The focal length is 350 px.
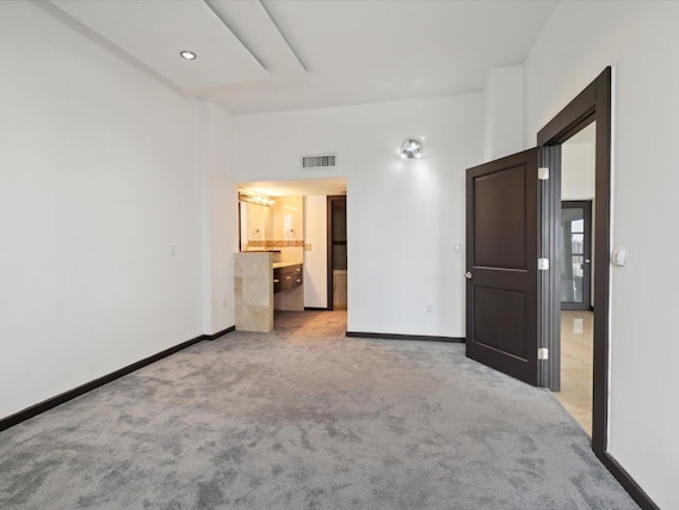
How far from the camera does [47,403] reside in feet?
8.42

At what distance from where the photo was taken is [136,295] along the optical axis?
3.45 meters

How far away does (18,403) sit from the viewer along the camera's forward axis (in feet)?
7.86

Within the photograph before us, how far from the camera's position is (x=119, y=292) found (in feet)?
10.7

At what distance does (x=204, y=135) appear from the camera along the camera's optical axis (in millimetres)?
4444

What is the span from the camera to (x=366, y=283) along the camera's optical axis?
465cm

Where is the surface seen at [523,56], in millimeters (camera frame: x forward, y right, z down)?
(3536, 1814, -1962)

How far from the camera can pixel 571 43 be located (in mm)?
2515

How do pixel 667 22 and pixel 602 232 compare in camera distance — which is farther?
pixel 602 232

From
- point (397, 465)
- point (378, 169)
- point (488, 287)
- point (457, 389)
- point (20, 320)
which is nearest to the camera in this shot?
point (397, 465)

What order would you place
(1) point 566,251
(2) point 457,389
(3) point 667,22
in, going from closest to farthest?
(3) point 667,22 < (2) point 457,389 < (1) point 566,251

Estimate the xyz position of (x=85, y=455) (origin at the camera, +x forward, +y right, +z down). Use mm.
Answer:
(2024, -1502, 1182)

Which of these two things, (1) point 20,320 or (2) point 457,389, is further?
(2) point 457,389

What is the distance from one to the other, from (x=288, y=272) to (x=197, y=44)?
3889mm

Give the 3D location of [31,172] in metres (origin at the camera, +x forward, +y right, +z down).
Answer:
(2.48, -2.25, -0.60)

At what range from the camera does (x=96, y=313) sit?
118 inches

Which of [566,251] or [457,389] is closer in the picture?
[457,389]

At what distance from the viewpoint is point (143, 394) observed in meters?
2.87

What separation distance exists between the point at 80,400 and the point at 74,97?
97.1 inches

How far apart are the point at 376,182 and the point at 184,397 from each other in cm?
325

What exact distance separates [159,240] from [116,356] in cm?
124

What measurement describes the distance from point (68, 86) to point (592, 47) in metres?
3.78

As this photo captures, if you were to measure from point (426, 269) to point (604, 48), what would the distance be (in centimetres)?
280
